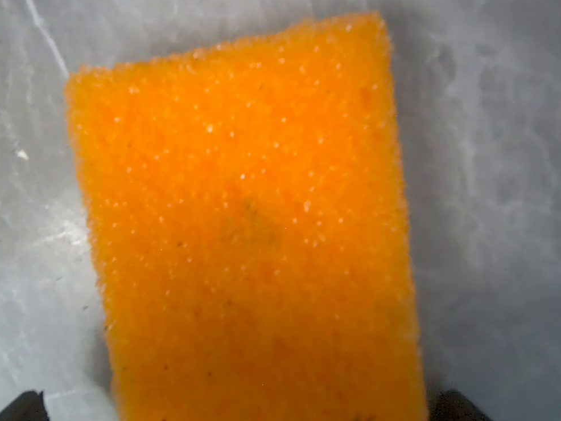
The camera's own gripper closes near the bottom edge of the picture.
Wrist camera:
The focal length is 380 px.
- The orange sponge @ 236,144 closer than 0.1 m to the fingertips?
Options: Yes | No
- Yes
